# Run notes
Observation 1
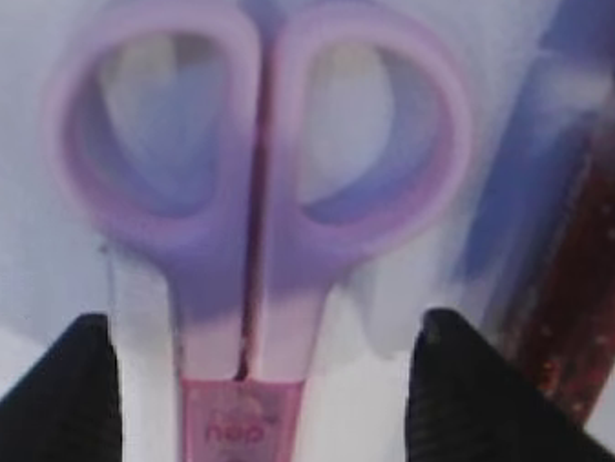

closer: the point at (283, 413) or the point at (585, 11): point at (585, 11)
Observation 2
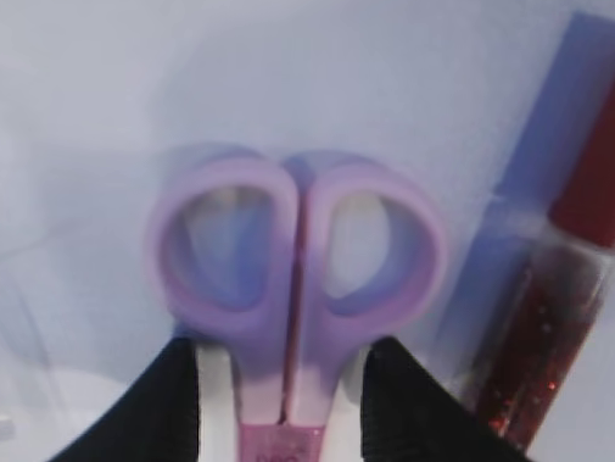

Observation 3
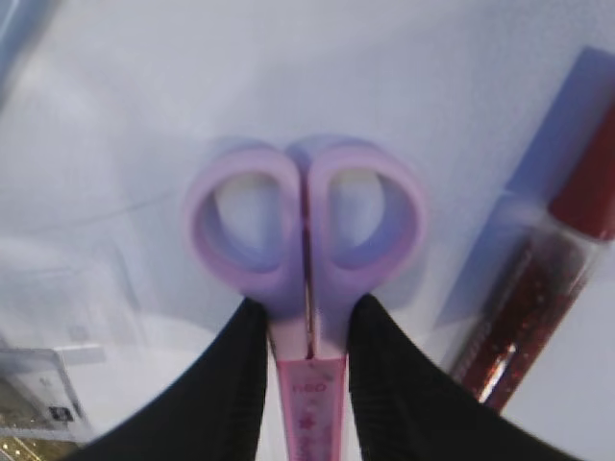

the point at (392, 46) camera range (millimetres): 89
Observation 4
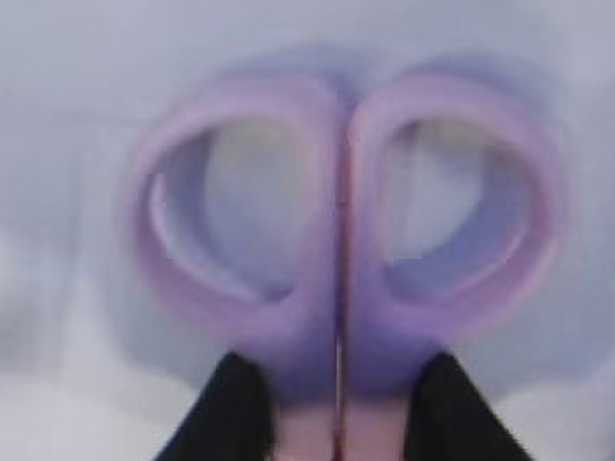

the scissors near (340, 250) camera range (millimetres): 107
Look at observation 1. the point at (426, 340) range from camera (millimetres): 112
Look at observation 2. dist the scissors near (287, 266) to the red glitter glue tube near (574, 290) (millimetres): 48
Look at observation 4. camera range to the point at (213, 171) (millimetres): 107
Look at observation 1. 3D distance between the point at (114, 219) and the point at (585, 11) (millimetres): 64
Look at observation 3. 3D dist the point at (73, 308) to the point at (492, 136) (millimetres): 105
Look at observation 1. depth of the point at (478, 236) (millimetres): 125
